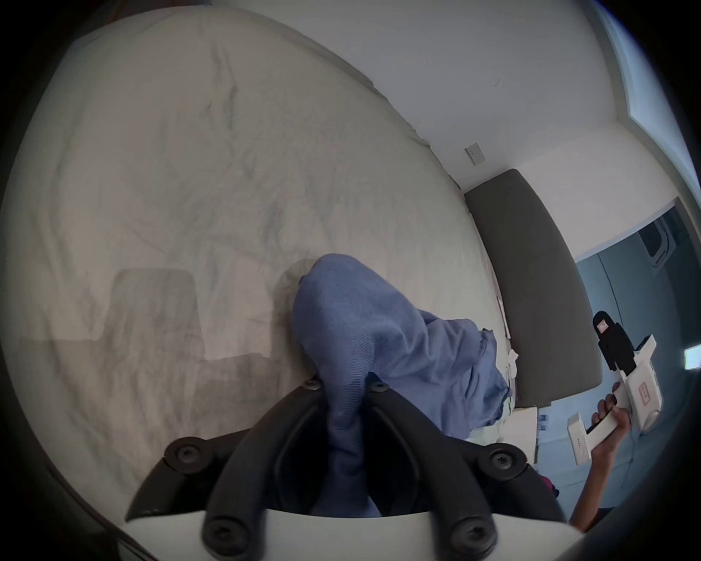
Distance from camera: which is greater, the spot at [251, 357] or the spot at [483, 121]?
spot at [483, 121]

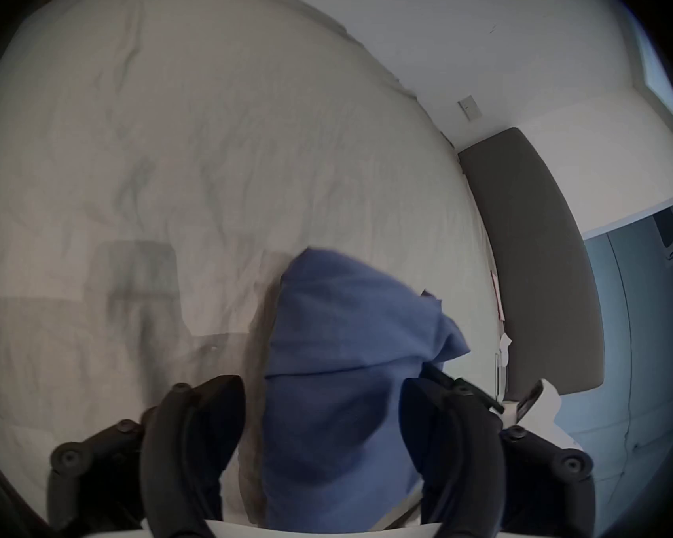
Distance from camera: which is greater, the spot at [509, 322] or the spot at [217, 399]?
spot at [509, 322]

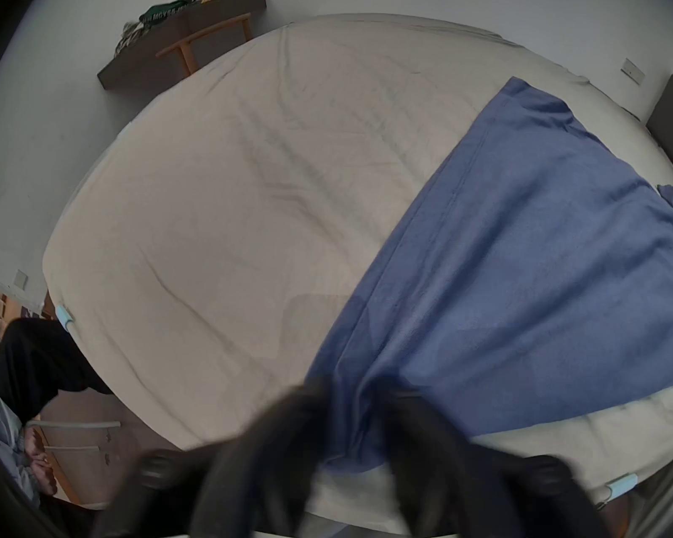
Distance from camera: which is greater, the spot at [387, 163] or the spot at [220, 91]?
spot at [220, 91]

